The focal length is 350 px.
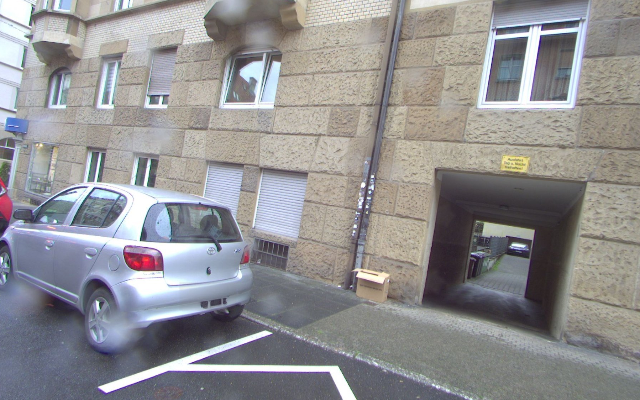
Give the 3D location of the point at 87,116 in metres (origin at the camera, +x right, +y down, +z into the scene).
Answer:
(-8.36, -2.88, 12.89)

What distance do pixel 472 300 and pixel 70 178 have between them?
14398 mm

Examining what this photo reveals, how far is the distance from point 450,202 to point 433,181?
458cm

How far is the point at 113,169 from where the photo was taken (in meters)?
11.6

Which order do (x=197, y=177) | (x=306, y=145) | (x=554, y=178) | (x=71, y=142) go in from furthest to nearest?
(x=71, y=142)
(x=197, y=177)
(x=306, y=145)
(x=554, y=178)

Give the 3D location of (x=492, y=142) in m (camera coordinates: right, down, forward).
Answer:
(2.83, -0.90, 5.73)

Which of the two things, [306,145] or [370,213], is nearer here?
[370,213]

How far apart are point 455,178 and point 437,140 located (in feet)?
3.84

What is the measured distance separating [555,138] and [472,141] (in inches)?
46.6

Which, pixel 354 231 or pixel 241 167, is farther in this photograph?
pixel 241 167

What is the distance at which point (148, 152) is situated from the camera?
35.2 feet

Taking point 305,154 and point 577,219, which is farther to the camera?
point 305,154

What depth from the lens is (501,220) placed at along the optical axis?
13811 millimetres

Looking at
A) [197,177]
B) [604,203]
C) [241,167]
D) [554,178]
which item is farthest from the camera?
[197,177]

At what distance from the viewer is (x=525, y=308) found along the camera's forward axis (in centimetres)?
1043

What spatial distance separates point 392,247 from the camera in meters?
6.40

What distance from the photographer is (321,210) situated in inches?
286

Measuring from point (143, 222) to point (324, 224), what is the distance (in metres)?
4.35

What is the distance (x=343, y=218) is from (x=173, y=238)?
3.93 m

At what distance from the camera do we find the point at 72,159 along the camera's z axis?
1315 centimetres

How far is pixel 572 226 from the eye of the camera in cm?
639

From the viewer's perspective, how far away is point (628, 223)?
4713 millimetres

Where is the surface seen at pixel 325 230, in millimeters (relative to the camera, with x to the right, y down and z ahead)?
(109, 612, 7193)
